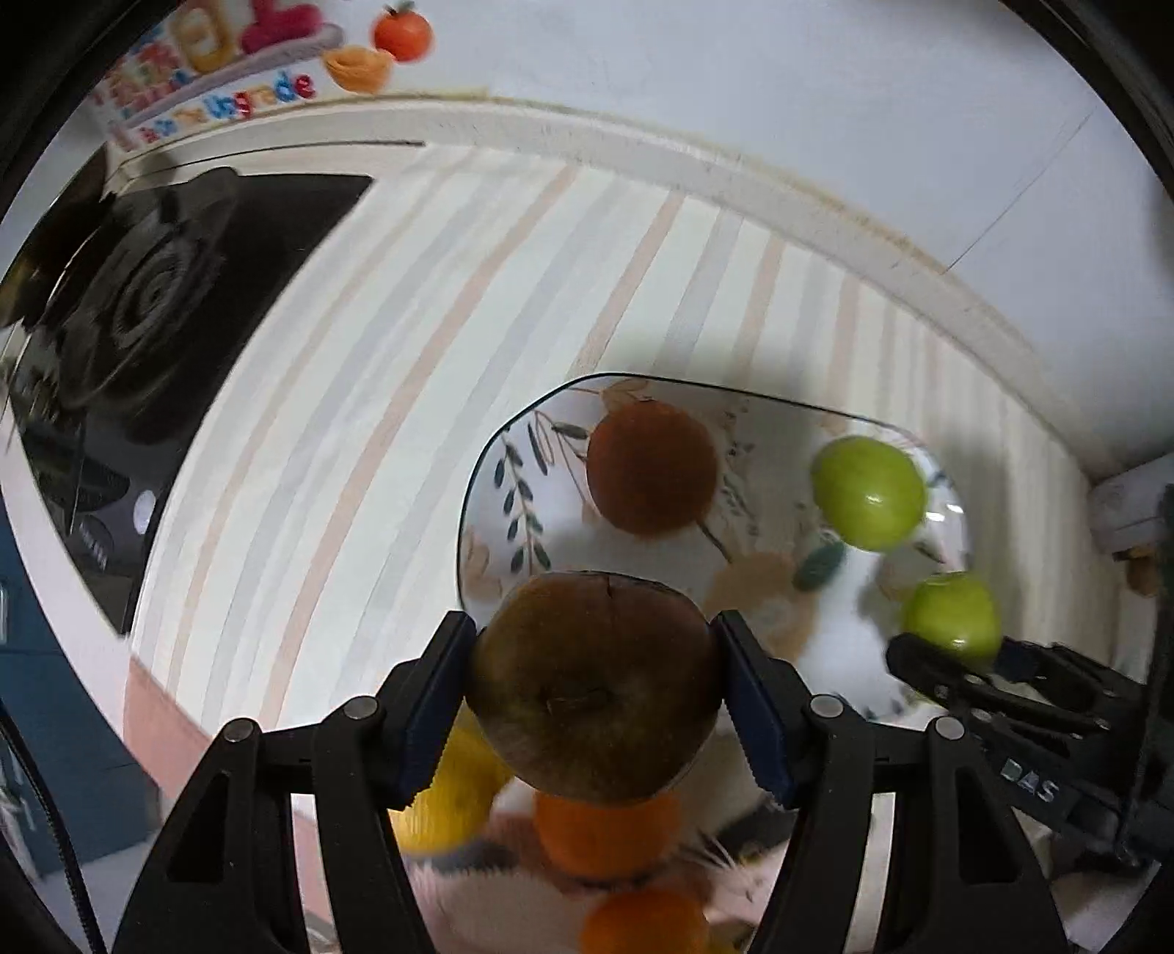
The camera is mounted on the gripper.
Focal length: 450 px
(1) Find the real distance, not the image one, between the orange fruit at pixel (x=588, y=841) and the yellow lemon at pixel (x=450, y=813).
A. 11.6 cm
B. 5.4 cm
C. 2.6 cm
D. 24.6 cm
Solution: B.
